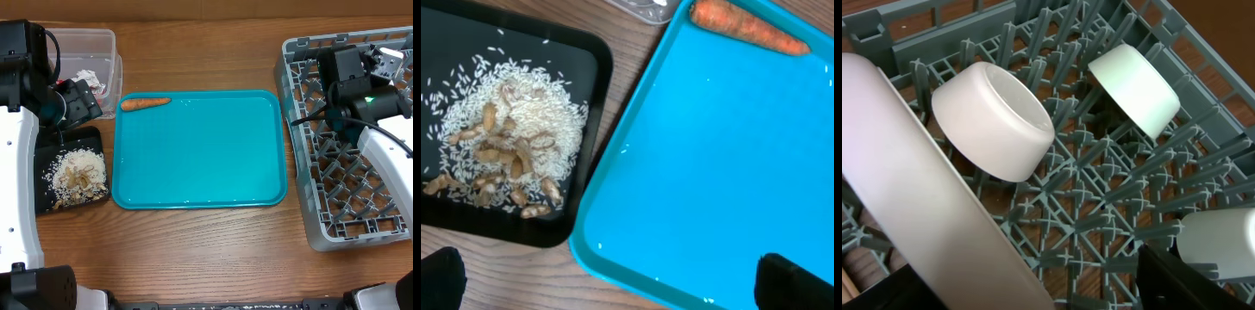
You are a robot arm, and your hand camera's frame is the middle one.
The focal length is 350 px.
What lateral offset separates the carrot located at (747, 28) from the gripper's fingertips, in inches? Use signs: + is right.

+4.7

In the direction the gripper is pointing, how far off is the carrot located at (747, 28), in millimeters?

247

